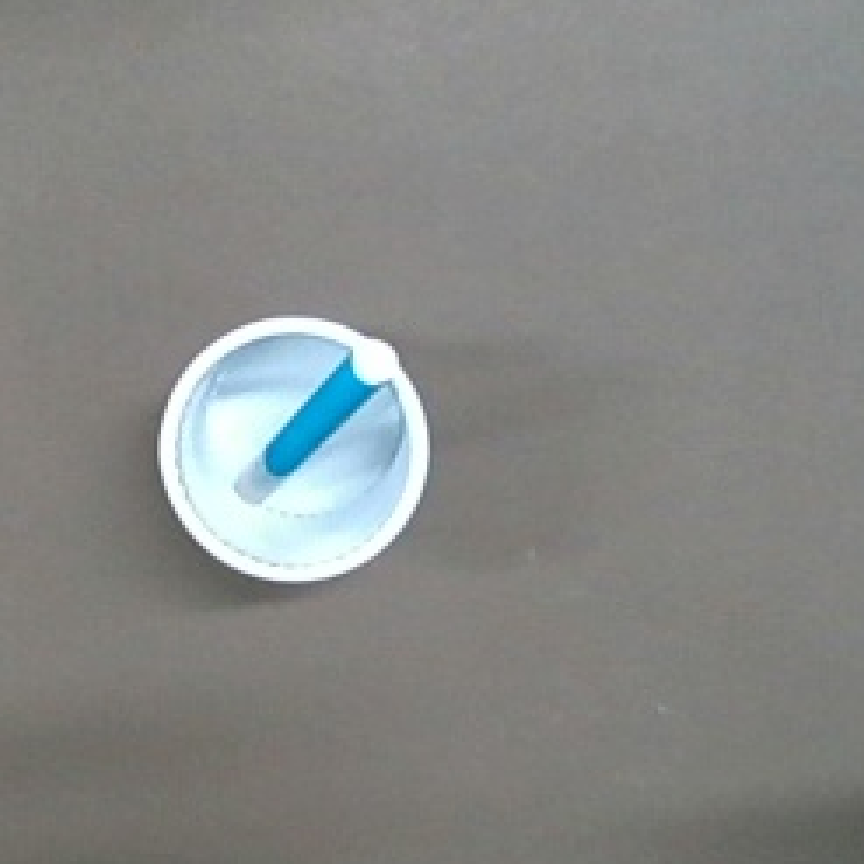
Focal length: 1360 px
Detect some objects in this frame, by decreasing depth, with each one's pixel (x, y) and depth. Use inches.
1. white plastic device: [365, 484], 21.2 in
2. blue marker: [369, 365], 17.1 in

